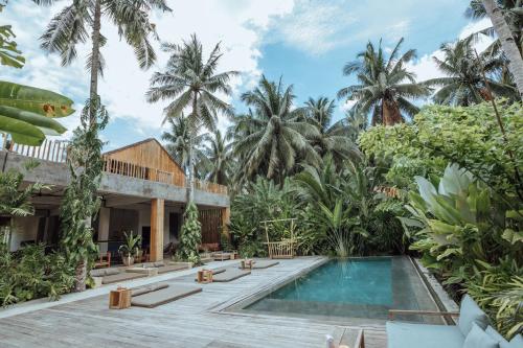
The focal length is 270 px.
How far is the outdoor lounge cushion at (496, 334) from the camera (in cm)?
180.9
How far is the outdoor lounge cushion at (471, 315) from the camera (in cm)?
237.7
